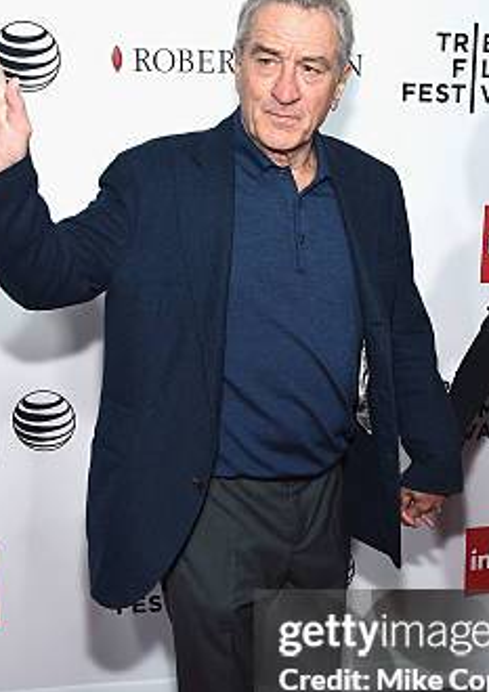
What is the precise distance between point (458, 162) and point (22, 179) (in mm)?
1455

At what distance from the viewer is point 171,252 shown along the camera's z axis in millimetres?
1870

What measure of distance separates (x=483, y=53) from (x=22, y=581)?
1.66 m

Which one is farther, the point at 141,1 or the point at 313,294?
the point at 141,1

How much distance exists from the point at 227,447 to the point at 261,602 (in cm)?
29

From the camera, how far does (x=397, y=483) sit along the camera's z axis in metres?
2.14

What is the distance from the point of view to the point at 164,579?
2040mm

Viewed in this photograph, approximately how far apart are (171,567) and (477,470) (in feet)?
4.17

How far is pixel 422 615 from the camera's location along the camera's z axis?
10.2 feet

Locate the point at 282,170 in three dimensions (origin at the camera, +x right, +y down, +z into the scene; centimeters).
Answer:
(6, -28, 195)

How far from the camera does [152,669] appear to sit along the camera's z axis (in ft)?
9.86

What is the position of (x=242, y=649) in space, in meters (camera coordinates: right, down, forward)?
(0.00, 0.51, 2.01)

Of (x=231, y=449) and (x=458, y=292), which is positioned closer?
(x=231, y=449)

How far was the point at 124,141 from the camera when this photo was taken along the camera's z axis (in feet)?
8.90

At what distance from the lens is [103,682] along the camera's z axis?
2985mm

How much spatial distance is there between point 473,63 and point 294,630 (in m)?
1.39

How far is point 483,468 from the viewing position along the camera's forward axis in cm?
302

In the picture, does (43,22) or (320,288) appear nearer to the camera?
(320,288)

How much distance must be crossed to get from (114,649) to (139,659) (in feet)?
0.24

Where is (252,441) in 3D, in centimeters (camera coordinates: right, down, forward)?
(1, 16, 195)

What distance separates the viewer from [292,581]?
2.08 metres
